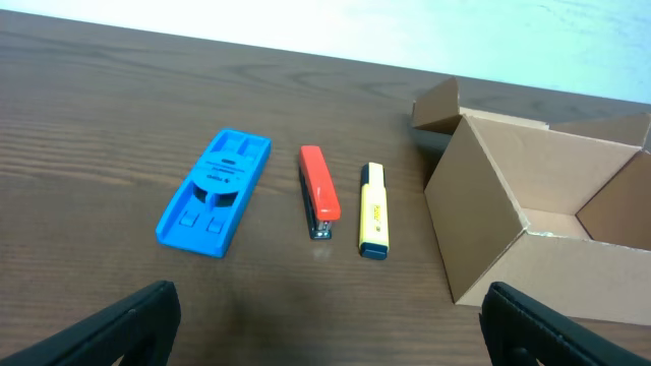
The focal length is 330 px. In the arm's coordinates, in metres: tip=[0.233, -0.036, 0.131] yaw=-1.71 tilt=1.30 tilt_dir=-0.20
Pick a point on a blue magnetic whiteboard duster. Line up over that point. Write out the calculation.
Blue magnetic whiteboard duster: at (201, 215)
Spot straight below the gripper: below the image
Offset right in the image ≈ -0.080 m
Offset up in the image ≈ 0.137 m
Image right, in the arm's axes = (cos(yaw), sin(yaw)) = (cos(-1.71), sin(-1.71)) = (-0.139, -0.990)
Image up, in the arm's axes = (-sin(yaw), cos(yaw)) = (0.990, -0.139)
Move = offset right × image right + offset up × image up = -0.080 × (-0.139, -0.990) + 0.137 × (0.990, -0.139) = (0.147, 0.060) m
New position = tip + move = (0.233, -0.036) + (0.147, 0.060) = (0.380, 0.024) m
Distance to move = √(0.147² + 0.060²) = 0.159 m
Lined up to begin with (within 0.02 m)? 0.159 ≥ 0.02, so no
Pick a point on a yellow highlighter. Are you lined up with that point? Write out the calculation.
Yellow highlighter: at (373, 224)
Spot straight below the gripper: below the image
Offset right in the image ≈ 0.067 m
Offset up in the image ≈ 0.148 m
Image right, in the arm's axes = (cos(yaw), sin(yaw)) = (cos(-1.71), sin(-1.71)) = (-0.139, -0.990)
Image up, in the arm's axes = (-sin(yaw), cos(yaw)) = (0.990, -0.139)
Move = offset right × image right + offset up × image up = 0.067 × (-0.139, -0.990) + 0.148 × (0.990, -0.139) = (0.137, -0.087) m
New position = tip + move = (0.233, -0.036) + (0.137, -0.087) = (0.370, -0.123) m
Distance to move = √(0.137² + (-0.087)²) = 0.162 m
Lined up (within 0.02 m)? 0.162 ≥ 0.02, so no
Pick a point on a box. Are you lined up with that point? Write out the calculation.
Box: at (539, 197)
Spot straight below the gripper: below the image
Offset right in the image ≈ 0.252 m
Offset up in the image ≈ 0.203 m
Image right, in the arm's axes = (cos(yaw), sin(yaw)) = (cos(-1.71), sin(-1.71)) = (-0.139, -0.990)
Image up, in the arm's axes = (-sin(yaw), cos(yaw)) = (0.990, -0.139)
Move = offset right × image right + offset up × image up = 0.252 × (-0.139, -0.990) + 0.203 × (0.990, -0.139) = (0.166, -0.278) m
New position = tip + move = (0.233, -0.036) + (0.166, -0.278) = (0.399, -0.314) m
Distance to move = √(0.166² + (-0.278)²) = 0.324 m
Lined up (within 0.02 m)? 0.324 ≥ 0.02, so no
